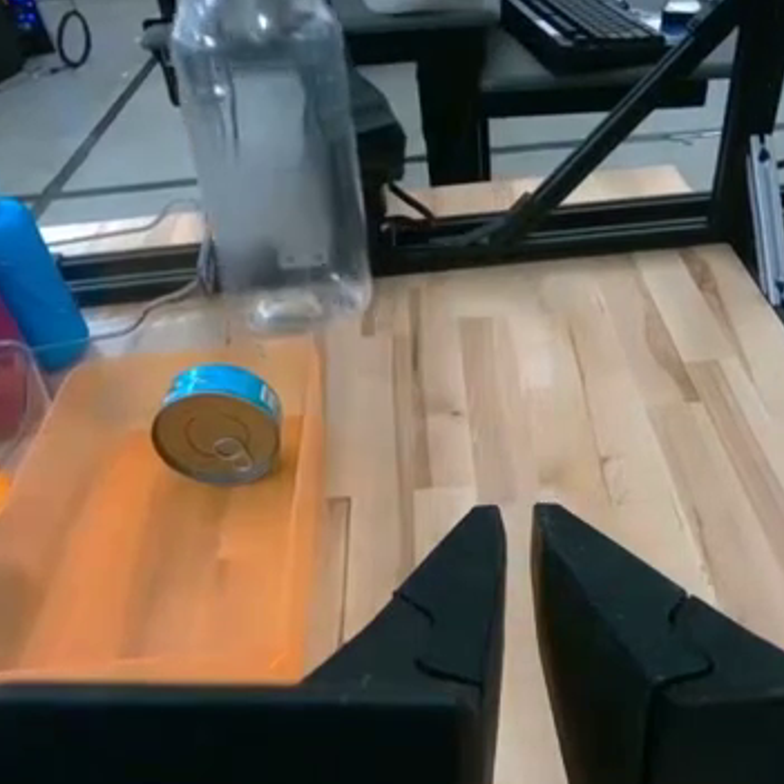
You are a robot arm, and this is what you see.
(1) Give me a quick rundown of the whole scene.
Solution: A black two-fingered gripper is pointing at a light wood tabletop, with some household items on the left and a clear area on the right. A black metal frame runs along the back of the table. Beyond it there's office-type equipment and a grey floor.
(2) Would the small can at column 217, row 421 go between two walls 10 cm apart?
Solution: Yes
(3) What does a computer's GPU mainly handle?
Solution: Graphics and parallel computation
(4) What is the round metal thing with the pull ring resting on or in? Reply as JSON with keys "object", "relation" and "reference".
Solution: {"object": "can with pull ring", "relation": "in", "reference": "orange translucent tray"}
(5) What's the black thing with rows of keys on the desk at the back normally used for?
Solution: Typing on a computer
